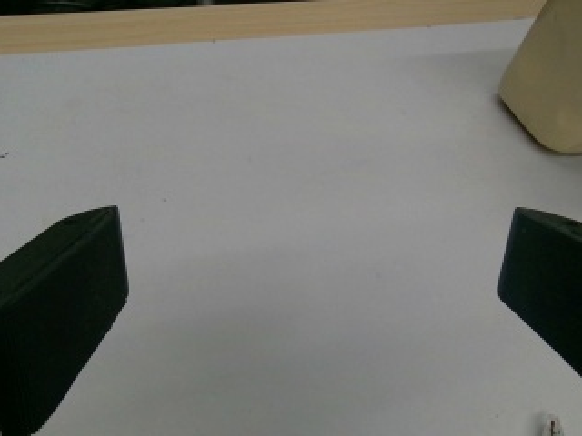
I'd like to know the distance between point (244, 157) and point (297, 298). Measure in cm. Tell me briefly.
10.2 centimetres
Depth estimate for point (55, 302), please. Measure in cm. Answer in a sentence.
I'd say 6.8 centimetres.
What's the straight distance from point (577, 59) over to point (4, 393)? Measure in cm. Tell me briefly.
Roughly 31.3 centimetres in a straight line.
In this picture, how far from the camera is point (244, 157)? Measure in cm. Answer in a sentence.
Its depth is about 25.3 centimetres.
Which is closer to where the photo was taken from, point (490, 249) or point (4, 393)? Answer in a sentence.
The closer one is point (4, 393).
Could you tell me how far apart point (55, 302) and point (411, 195) really are? Measure in cm. Tell me briefly.
Looks like 21.5 centimetres.
So how far away from us is point (297, 298) in this picture? Measure in cm. Answer in a sentence.
It's about 19.9 centimetres away.
Estimate how far from the lens point (577, 59) is. Measure in cm. Answer in a sentence.
Point (577, 59) sits about 24.3 centimetres away.
